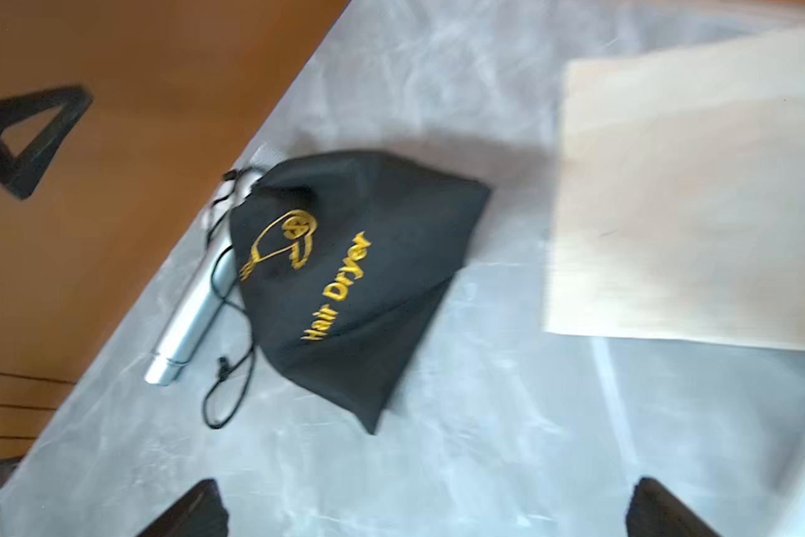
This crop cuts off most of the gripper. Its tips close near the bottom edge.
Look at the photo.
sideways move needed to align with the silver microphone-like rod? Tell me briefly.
Just about 214mm left.
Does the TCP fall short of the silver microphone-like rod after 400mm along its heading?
Nope
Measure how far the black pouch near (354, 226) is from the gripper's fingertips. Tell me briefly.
About 204mm straight-line.
